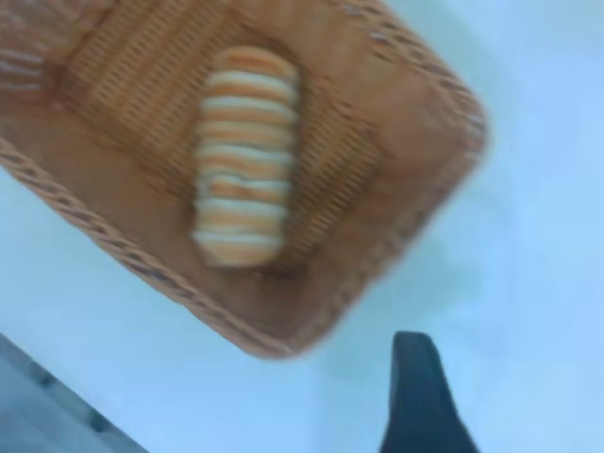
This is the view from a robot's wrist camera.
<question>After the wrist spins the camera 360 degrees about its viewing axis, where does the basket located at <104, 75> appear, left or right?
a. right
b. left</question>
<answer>b</answer>
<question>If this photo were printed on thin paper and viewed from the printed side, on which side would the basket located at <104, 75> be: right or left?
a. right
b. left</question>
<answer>b</answer>
